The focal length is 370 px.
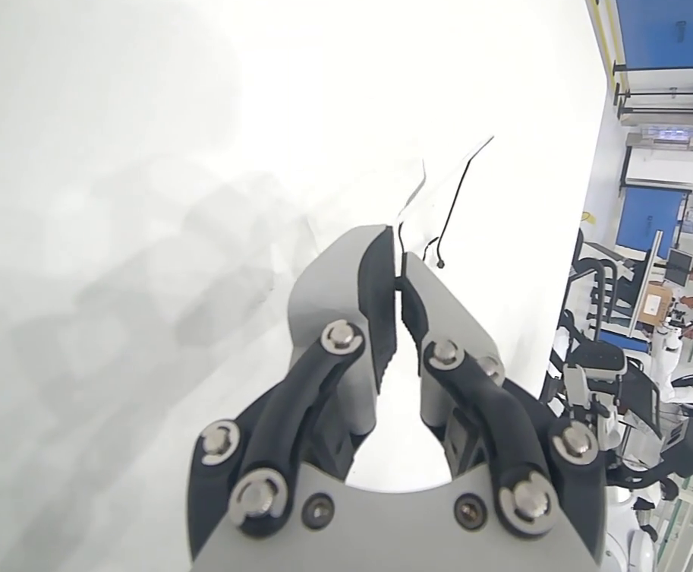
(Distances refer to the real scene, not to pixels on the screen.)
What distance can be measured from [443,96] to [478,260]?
5.64 inches

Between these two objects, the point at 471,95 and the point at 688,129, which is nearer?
the point at 471,95

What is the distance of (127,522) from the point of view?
0.132m

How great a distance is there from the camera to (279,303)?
0.517 feet

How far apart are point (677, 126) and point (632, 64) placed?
1144 mm

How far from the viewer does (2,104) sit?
83 mm

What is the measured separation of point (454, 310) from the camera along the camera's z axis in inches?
4.02

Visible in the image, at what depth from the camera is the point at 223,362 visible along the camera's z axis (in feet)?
0.476

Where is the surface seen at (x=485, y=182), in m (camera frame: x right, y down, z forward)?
(0.110, -0.082, 0.272)

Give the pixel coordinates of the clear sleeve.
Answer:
(424, 201)

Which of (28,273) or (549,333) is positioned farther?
(549,333)

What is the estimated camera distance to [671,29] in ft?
7.755

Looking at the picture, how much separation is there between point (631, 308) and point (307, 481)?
8.322 feet

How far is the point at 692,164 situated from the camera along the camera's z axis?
361.5 centimetres

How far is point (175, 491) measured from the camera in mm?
144

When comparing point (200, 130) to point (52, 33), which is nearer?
point (52, 33)

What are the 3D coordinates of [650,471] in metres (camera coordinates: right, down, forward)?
(0.323, 0.202, 0.351)

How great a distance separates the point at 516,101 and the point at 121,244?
0.305m
